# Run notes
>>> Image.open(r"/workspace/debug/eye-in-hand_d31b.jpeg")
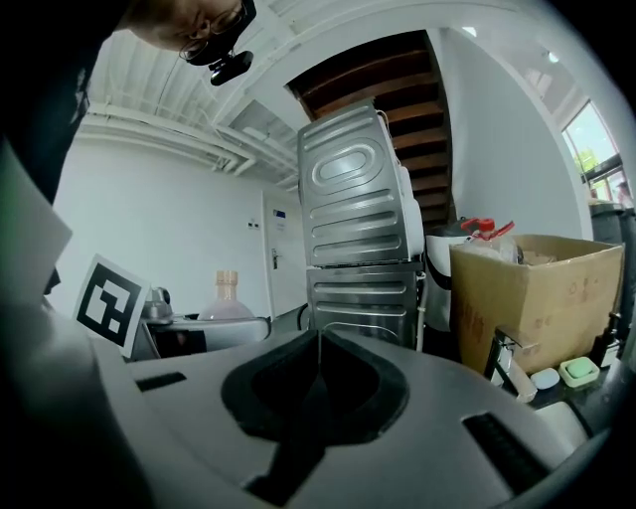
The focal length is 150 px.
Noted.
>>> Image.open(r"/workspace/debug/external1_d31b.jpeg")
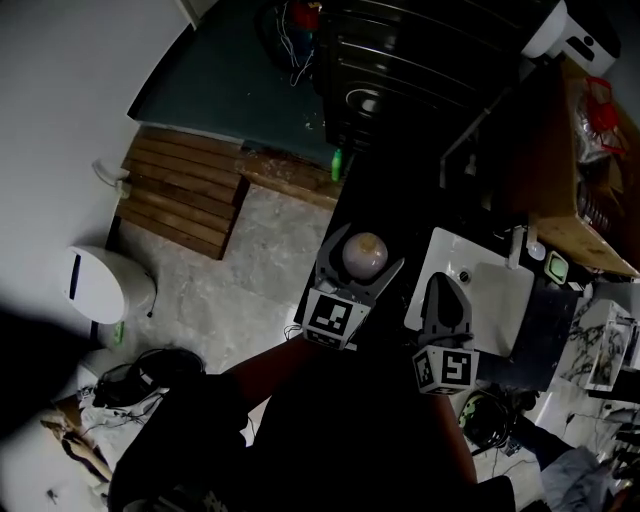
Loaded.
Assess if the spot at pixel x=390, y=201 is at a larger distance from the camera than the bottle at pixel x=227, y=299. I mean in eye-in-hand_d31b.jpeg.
Yes
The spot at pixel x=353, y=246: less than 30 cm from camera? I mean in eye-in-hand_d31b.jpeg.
No
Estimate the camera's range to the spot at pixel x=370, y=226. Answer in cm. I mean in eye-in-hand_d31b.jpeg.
~57.7 cm
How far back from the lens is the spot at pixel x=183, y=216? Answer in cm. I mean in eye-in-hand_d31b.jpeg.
~131.4 cm
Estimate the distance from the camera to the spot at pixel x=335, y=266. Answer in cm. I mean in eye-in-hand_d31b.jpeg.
~68.2 cm
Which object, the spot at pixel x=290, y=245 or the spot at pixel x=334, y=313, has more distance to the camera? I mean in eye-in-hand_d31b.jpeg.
The spot at pixel x=290, y=245
